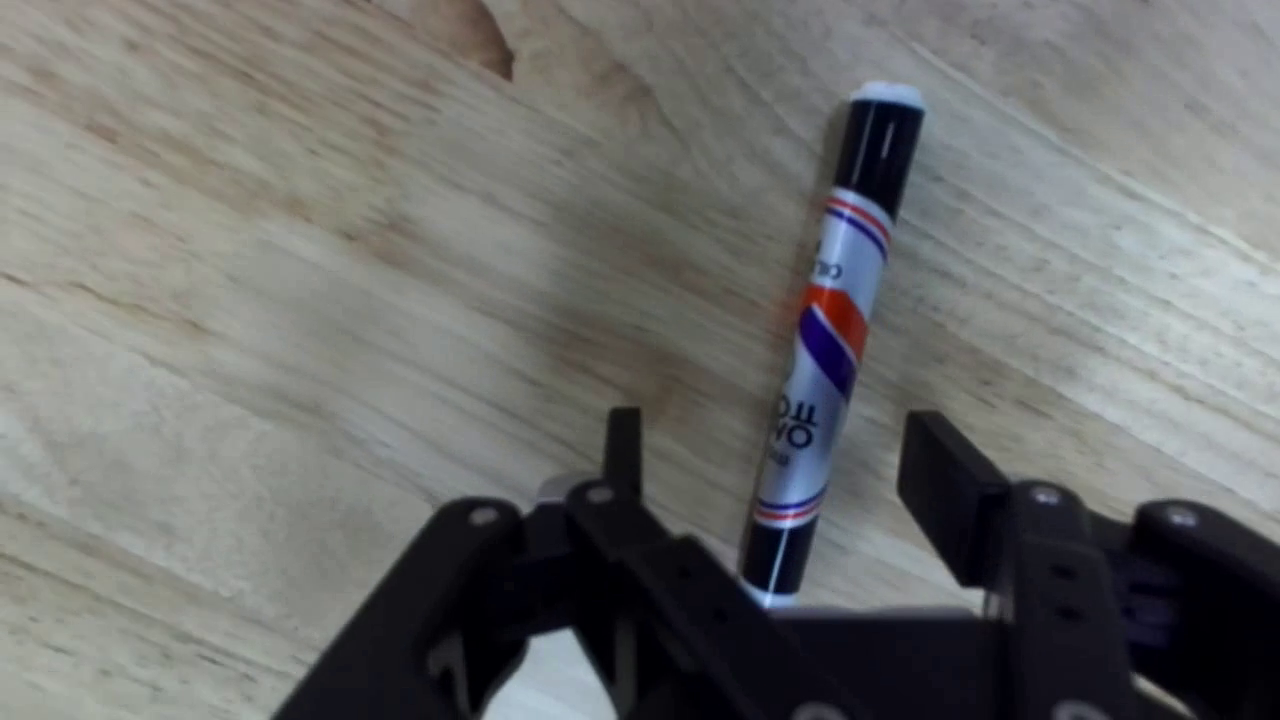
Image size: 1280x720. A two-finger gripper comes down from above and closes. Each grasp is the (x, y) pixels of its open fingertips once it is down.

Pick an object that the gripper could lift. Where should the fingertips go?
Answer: [[739, 339], [895, 370]]

